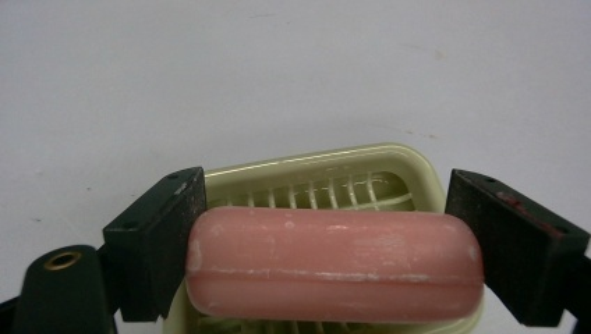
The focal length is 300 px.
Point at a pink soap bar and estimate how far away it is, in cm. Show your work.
Pixel: (286, 263)
Edge pixels: (187, 261), (481, 269)
Apparent span = √((481 − 187)² + (269 − 261)²) = 294 px
Real span ≈ 7.4 cm
Distance = focal length × real span ÷ apparent span = 300 × 7.4 ÷ 294 = 7.6 cm
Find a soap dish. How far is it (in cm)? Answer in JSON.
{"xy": [378, 177], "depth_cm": 14.9}
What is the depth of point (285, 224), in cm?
7.9
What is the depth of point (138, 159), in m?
0.167
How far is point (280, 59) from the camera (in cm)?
20.4
